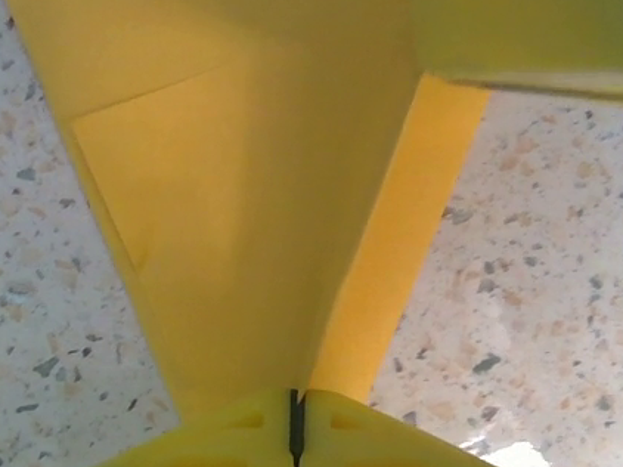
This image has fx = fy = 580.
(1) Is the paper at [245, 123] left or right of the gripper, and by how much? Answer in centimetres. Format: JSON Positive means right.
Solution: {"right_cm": -1.0}
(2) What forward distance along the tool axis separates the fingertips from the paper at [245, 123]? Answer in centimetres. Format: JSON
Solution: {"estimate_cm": 3.4}
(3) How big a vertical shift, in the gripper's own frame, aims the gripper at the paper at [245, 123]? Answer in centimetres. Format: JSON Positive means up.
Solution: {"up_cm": 3.9}
